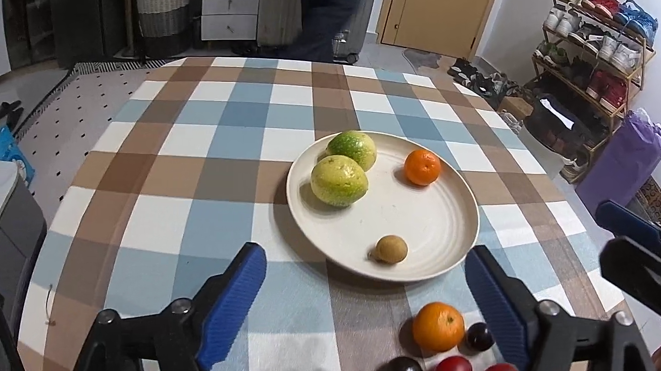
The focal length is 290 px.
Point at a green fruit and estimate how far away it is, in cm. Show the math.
Pixel: (338, 179)
Opposite edges: (320, 160), (355, 201)
Size in the image = √((355 - 320)² + (201 - 160)²) = 54 px
Physical size ≈ 4.9 cm
Distance = focal length × physical size / size in the image = 290 × 4.9 / 54 = 26.3 cm
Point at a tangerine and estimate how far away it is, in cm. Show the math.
Pixel: (422, 164)
Opposite edges: (406, 159), (438, 175)
Size in the image = √((438 - 406)² + (175 - 159)²) = 36 px
Physical size ≈ 4.1 cm
Distance = focal length × physical size / size in the image = 290 × 4.1 / 36 = 33.0 cm
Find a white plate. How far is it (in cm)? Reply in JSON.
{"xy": [435, 217], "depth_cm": 30.4}
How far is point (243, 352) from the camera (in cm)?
16.4
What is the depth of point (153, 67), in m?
1.290
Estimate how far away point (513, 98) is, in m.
1.456
